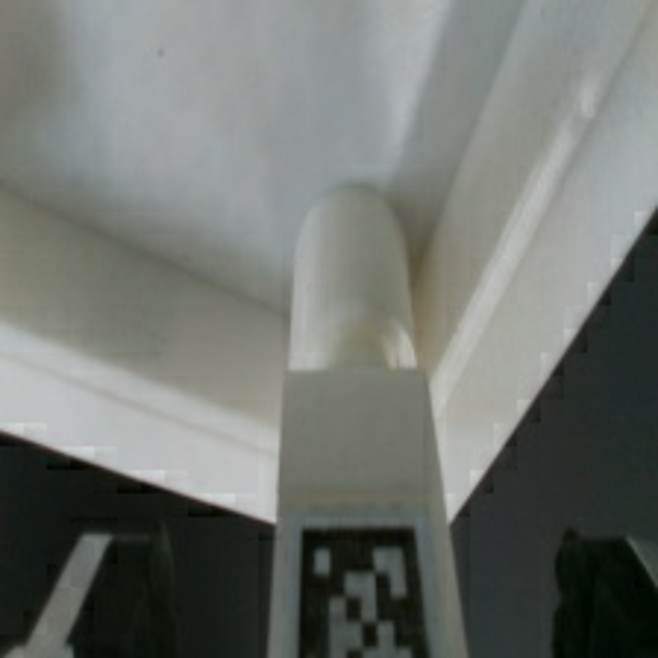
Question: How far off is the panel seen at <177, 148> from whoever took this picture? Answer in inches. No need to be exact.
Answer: 5 in

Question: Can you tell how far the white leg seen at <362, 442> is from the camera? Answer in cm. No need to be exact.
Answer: 9 cm

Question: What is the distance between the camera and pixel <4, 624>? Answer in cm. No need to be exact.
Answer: 25 cm

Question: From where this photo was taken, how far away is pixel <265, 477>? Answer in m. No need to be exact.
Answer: 0.14 m

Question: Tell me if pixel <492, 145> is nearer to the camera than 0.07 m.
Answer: nope

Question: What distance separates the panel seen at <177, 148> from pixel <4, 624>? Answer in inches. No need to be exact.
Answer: 9 in

